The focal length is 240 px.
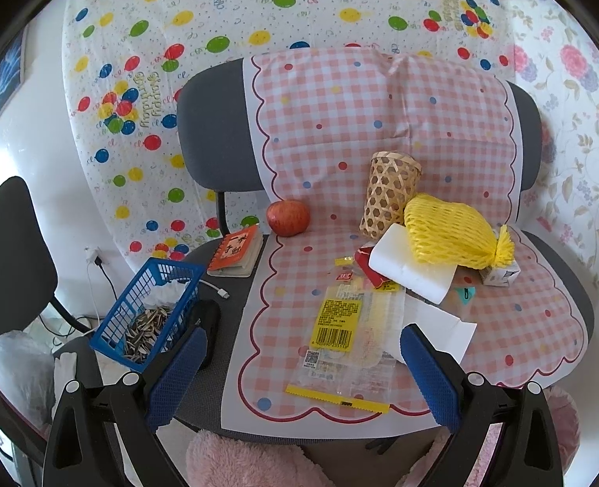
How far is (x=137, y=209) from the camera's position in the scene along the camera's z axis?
0.599 meters

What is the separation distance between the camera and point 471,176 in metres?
0.397

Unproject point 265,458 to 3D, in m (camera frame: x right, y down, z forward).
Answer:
(-0.040, 0.241, 0.190)

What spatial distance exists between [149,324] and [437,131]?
555mm

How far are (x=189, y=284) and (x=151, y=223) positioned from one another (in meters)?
0.483

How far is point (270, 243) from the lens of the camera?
1.476 feet

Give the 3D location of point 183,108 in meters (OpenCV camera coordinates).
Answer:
(-0.230, -0.274, 0.389)

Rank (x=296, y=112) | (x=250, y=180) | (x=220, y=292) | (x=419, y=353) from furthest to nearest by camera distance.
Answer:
1. (x=250, y=180)
2. (x=296, y=112)
3. (x=220, y=292)
4. (x=419, y=353)

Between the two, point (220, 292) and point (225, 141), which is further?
point (225, 141)

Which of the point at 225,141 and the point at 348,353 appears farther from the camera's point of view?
the point at 225,141

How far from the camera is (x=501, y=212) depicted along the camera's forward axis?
0.414m

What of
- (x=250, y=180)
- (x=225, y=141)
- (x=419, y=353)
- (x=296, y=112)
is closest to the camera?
(x=419, y=353)

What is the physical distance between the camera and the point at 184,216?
0.644 m

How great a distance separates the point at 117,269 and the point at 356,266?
2.808ft

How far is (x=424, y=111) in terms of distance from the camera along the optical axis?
0.351 meters

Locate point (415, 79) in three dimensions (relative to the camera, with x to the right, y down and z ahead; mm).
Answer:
(211, -308, 333)

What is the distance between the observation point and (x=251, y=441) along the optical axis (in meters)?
0.186

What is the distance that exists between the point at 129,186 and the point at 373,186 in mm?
631

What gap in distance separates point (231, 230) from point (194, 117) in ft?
1.179

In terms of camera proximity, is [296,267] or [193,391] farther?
[296,267]

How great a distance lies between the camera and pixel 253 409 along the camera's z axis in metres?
0.205

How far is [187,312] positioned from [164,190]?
0.439 metres

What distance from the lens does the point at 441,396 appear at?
61 millimetres
